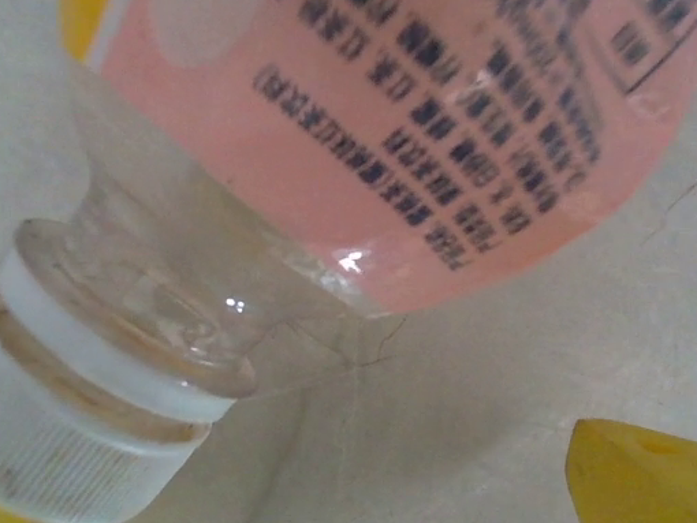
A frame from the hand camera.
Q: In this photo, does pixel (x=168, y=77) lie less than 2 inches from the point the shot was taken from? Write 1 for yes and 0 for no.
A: 1
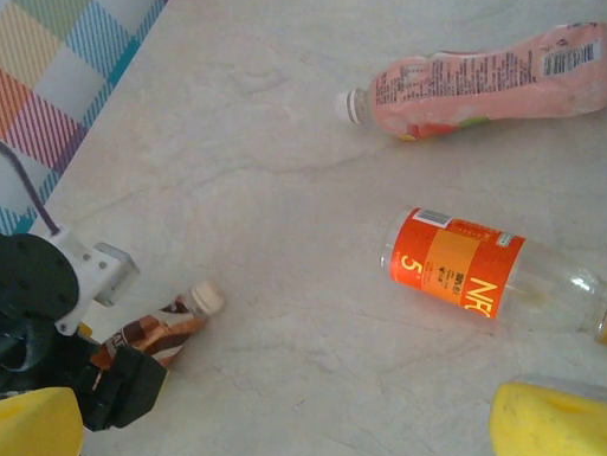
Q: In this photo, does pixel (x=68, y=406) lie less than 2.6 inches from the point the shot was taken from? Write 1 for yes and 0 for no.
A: 0
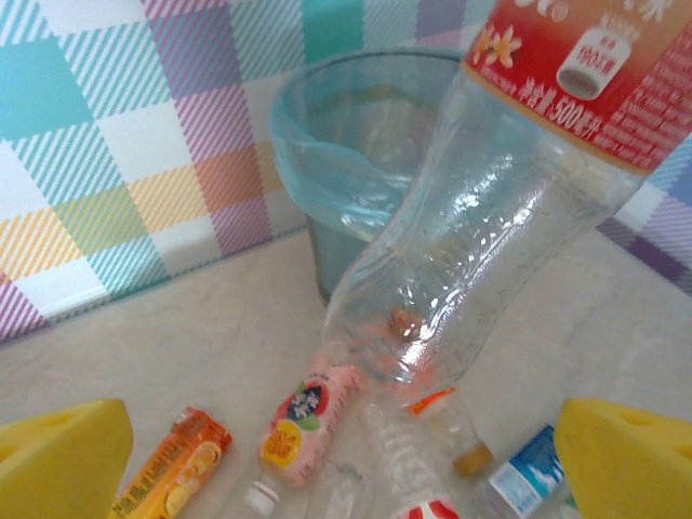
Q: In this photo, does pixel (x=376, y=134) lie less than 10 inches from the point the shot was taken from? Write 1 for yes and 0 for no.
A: 0
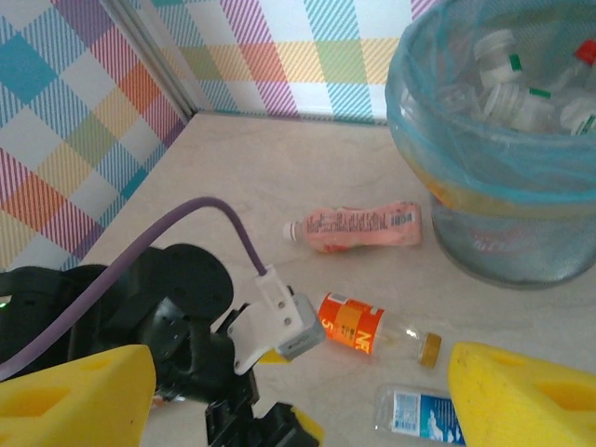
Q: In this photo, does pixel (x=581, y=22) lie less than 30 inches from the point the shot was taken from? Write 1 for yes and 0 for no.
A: 1
